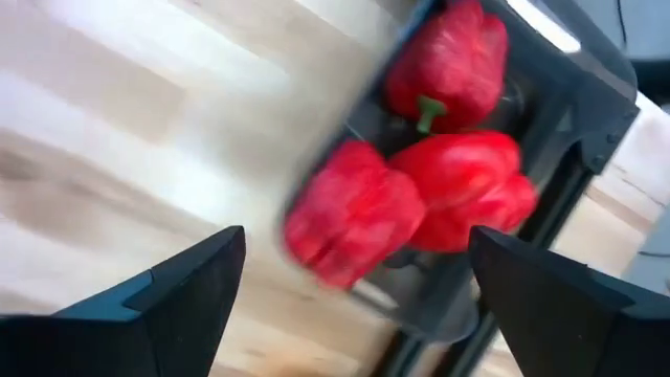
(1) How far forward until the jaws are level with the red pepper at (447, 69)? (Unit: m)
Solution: 0.111 m along the approach axis.
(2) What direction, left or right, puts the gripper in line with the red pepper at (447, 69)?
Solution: Right.
